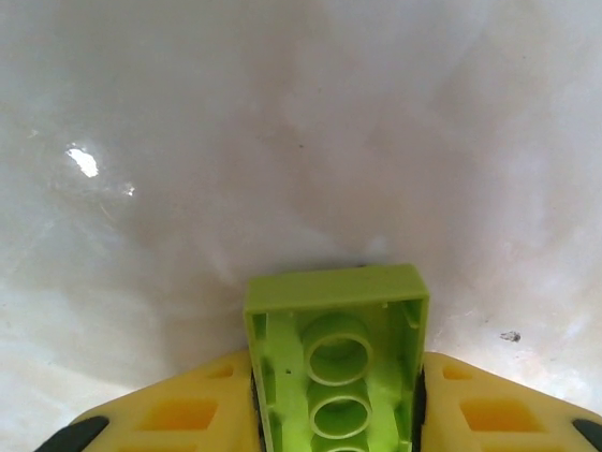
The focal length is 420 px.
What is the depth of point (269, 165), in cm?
7.4
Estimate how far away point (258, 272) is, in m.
0.08
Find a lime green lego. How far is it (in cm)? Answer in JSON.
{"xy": [337, 336], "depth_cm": 7.5}
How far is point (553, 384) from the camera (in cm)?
11.3
